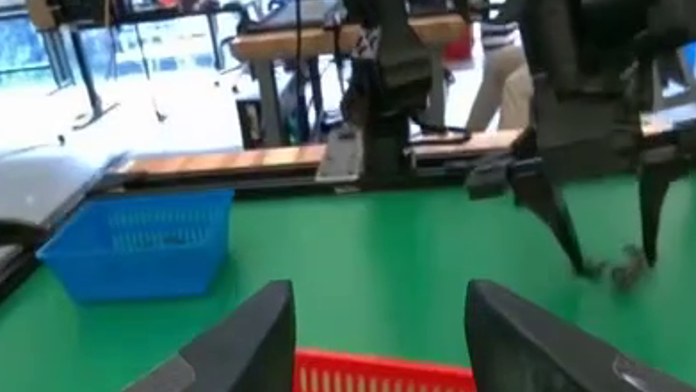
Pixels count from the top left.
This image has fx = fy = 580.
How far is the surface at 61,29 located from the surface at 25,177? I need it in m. 0.94 metres
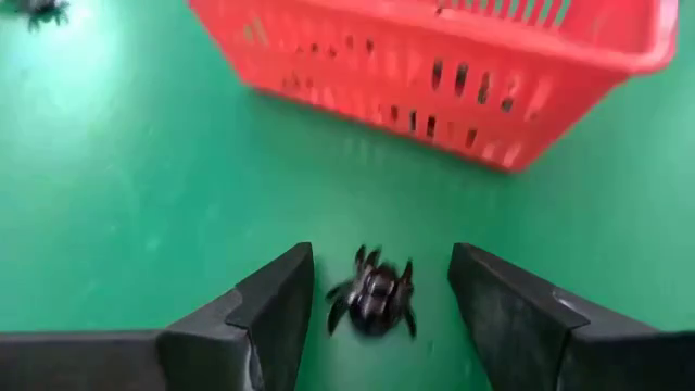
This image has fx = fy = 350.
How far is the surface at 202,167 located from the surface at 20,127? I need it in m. 0.09 metres
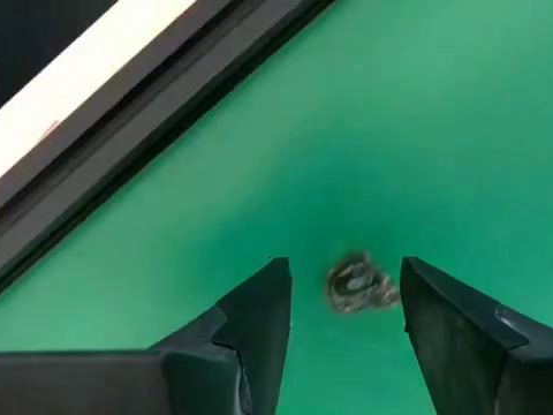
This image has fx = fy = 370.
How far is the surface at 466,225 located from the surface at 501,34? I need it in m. 0.06 metres
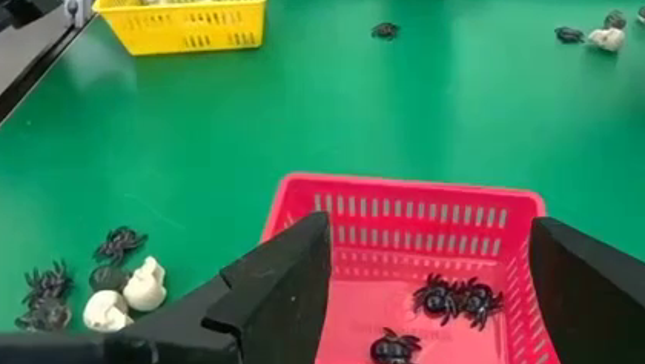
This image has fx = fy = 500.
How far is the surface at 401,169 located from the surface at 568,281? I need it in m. 0.30 metres
